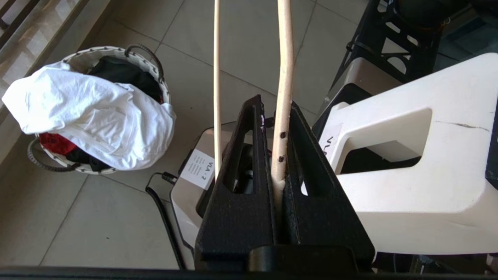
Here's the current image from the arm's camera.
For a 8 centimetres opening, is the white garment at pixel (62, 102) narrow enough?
No.
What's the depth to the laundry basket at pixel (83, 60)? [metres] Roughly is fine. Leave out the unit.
0.87
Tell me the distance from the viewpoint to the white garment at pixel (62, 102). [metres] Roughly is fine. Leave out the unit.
0.73
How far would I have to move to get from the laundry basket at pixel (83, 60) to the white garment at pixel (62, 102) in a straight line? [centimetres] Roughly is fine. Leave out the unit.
20
